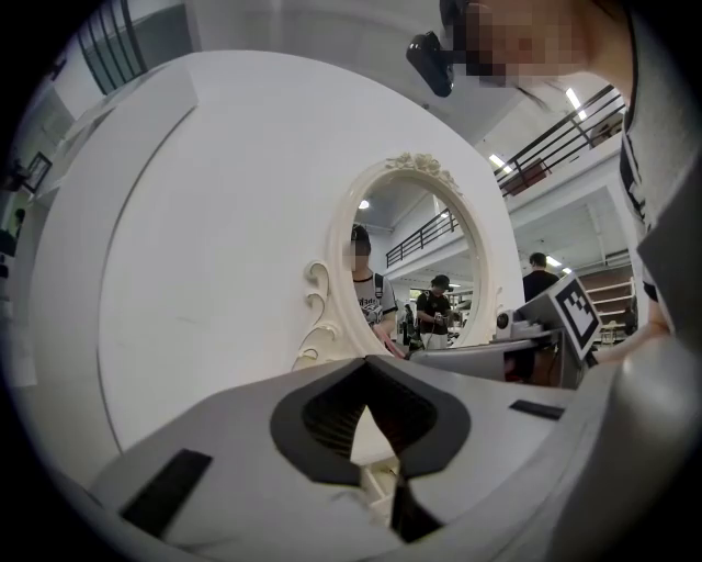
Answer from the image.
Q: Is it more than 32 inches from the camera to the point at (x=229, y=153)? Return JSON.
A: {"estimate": false}
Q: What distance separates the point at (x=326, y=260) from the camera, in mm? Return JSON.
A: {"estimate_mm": 338}
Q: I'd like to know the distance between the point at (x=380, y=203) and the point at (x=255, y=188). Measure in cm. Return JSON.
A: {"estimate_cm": 33.9}
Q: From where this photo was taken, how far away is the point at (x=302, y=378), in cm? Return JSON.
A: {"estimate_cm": 7.5}
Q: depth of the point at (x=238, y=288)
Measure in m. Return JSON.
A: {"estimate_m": 0.304}
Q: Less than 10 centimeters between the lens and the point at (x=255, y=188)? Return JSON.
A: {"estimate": false}
